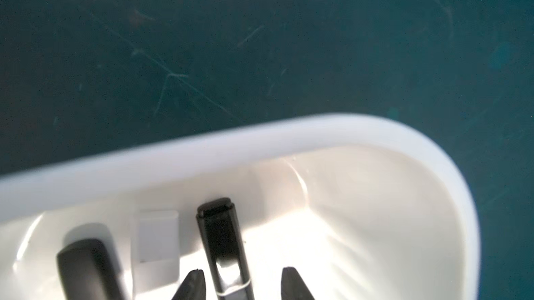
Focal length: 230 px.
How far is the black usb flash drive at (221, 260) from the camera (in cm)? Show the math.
Real size ≈ 1.7 cm
Opposite edges: (208, 264), (245, 255)
Size in the image = √((245 − 208)² + (264 − 255)²) = 38 px
Distance from the camera = focal length × real size / size in the image = 230 × 1.7 / 38 = 10.3 cm
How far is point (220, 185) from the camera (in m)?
0.102
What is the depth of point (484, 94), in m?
0.137
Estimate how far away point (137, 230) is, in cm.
9.3
